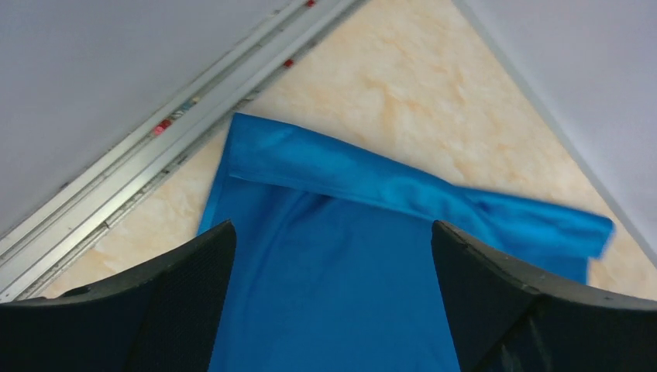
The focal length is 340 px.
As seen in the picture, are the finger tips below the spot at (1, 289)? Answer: No.
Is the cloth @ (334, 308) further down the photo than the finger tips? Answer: Yes.
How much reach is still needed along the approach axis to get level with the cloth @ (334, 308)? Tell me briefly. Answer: 1.5 in.
